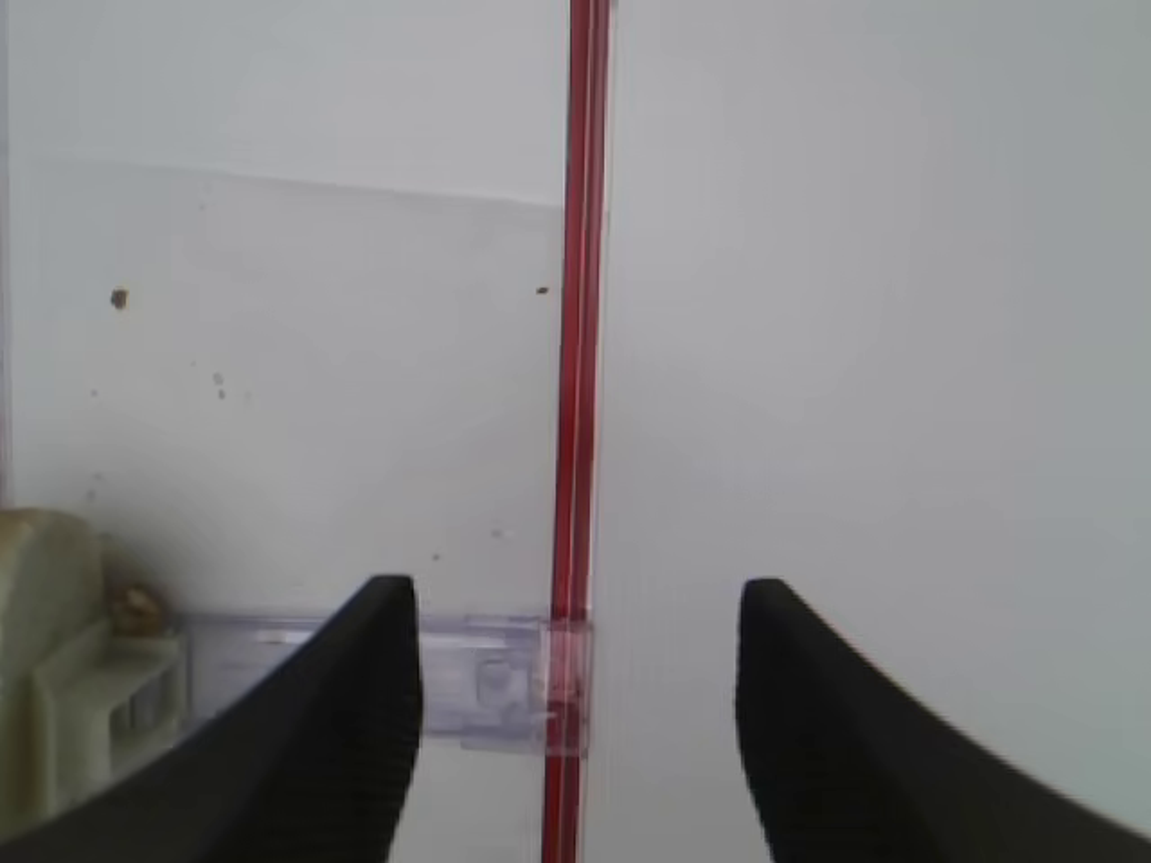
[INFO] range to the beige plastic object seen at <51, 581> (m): 0.19
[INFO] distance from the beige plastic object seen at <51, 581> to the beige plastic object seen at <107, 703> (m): 0.04
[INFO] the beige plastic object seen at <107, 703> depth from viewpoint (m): 0.21
